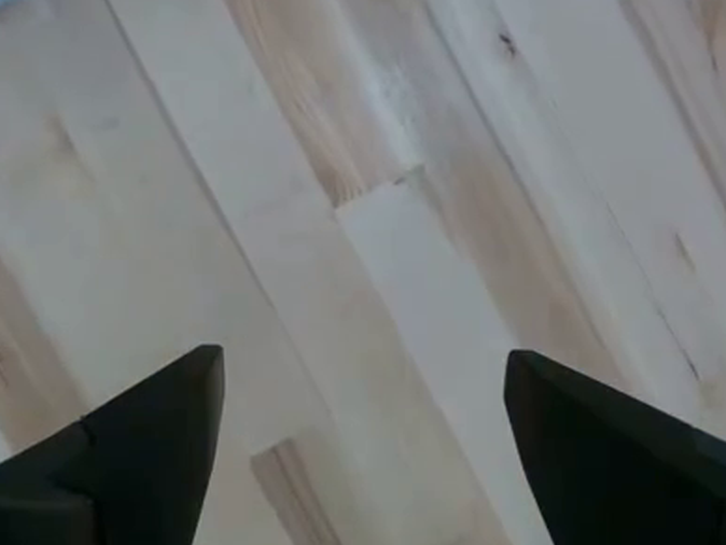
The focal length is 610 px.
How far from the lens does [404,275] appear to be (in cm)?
27.0

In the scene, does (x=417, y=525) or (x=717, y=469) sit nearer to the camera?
(x=717, y=469)

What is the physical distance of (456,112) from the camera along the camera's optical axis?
10.64 inches

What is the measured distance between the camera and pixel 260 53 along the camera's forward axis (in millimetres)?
260

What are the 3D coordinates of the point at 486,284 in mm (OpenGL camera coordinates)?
(54, -5, -274)

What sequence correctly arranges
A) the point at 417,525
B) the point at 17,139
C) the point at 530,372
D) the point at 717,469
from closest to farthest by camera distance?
the point at 717,469, the point at 530,372, the point at 17,139, the point at 417,525

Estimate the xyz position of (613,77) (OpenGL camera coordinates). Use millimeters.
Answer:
(110, 87, -277)

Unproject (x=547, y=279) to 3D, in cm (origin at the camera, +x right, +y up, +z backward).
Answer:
(8.2, -0.3, -27.7)

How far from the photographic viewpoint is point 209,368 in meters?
0.09

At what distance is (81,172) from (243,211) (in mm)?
73

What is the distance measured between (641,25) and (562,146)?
0.211ft

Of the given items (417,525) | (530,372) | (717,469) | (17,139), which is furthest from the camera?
(417,525)

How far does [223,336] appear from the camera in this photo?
0.26 meters

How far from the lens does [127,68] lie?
0.25 m

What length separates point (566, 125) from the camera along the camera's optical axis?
276 mm

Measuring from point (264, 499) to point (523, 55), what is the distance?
0.751ft

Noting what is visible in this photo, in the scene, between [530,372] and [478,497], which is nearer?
[530,372]

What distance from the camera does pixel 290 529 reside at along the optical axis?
0.27 meters

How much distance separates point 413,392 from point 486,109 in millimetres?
130

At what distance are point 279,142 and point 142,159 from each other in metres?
0.06

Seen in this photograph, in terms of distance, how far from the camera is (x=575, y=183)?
27.7 centimetres

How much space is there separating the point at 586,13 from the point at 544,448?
24.0cm

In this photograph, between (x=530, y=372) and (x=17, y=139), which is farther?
(x=17, y=139)
